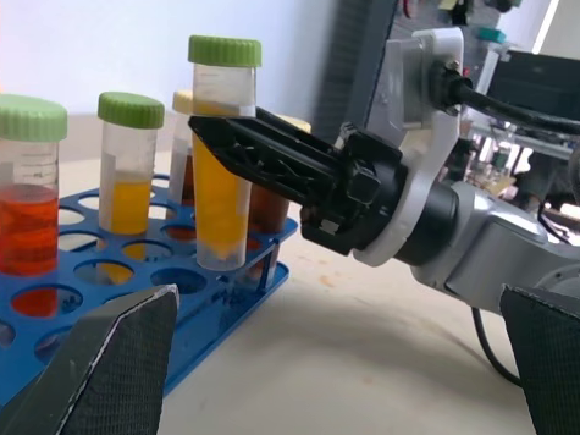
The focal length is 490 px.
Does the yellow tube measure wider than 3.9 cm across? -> no
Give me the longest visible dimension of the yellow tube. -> 7.8 cm
